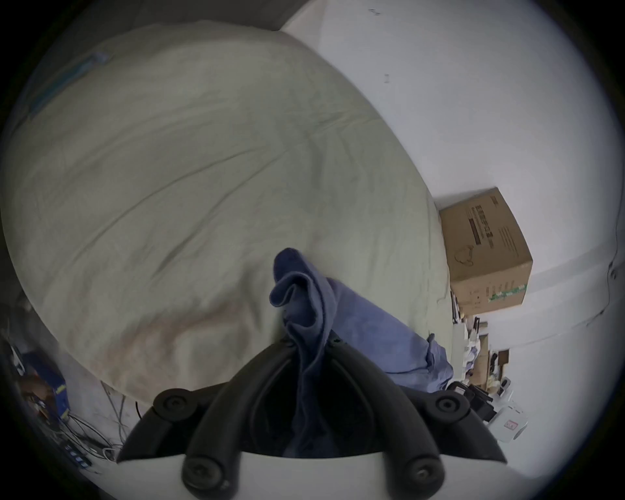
### Given point (243, 171) and point (340, 135), return the one farther from the camera.
point (340, 135)

### distance from camera to point (464, 163)?
30.6 inches

### What's the range from the camera to point (443, 290)?
24.1 inches

### From where the camera is, is point (324, 202) the more distant one compared to point (403, 156)? Return a boolean.
false

### the depth at point (273, 114)?
8.7 inches

